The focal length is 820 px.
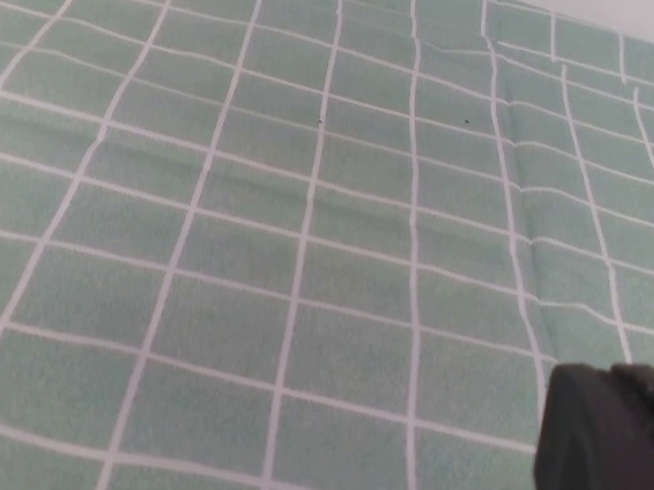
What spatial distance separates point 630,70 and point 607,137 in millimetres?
79

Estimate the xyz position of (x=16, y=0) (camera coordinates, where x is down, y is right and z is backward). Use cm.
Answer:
(-11.7, -14.8, -38.6)

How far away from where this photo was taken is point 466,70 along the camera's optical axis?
1.461 feet

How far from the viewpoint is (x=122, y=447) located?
0.246 metres

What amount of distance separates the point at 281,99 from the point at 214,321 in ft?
0.458

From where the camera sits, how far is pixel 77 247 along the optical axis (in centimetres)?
29.3

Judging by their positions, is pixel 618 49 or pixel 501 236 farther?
pixel 618 49

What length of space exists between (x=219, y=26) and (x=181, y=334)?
19.6 centimetres

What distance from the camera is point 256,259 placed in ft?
1.022

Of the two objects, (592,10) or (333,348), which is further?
(592,10)

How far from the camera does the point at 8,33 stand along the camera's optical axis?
14.50 inches

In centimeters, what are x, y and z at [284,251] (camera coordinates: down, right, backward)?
(0.3, -1.7, -31.9)

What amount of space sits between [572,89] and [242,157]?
0.212 metres

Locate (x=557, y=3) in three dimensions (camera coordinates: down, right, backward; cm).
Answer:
(-15.0, 14.2, -51.4)

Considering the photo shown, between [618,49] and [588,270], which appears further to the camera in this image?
[618,49]

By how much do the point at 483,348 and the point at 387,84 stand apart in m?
0.162

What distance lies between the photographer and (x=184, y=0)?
1.380ft

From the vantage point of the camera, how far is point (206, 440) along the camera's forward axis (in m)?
0.255

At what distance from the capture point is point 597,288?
0.357 metres

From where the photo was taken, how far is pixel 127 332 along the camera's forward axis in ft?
0.899

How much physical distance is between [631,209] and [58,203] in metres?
0.264
